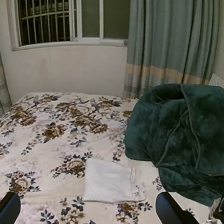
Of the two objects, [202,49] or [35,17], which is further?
[35,17]

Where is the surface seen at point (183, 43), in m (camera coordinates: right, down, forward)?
(0.679, -0.670, 1.400)

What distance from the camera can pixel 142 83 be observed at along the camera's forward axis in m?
1.648

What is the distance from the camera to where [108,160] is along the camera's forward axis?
3.029 feet

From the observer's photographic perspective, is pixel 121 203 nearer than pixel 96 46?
Yes

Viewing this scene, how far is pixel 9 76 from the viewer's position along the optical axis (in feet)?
5.962

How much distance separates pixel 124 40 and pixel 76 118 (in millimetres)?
981

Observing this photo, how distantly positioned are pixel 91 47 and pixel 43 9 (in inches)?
32.15

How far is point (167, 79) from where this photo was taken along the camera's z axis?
163.1cm

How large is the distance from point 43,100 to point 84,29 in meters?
0.887

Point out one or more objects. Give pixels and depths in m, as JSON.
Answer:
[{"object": "floral bedspread", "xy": [42, 139], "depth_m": 1.027}, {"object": "dark green plush blanket", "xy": [189, 136], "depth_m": 0.945}, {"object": "small white garment", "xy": [110, 182], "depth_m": 0.794}]

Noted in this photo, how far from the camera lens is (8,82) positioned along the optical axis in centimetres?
185.8

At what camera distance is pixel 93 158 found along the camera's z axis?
91.6cm

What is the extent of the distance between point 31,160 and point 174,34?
157.4cm

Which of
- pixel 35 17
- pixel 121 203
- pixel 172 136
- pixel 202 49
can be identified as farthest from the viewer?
pixel 35 17

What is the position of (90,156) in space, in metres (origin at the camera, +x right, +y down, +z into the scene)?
(-0.121, 0.252, 0.935)

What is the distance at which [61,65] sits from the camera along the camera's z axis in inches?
67.72

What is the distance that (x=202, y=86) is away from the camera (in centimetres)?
109.5
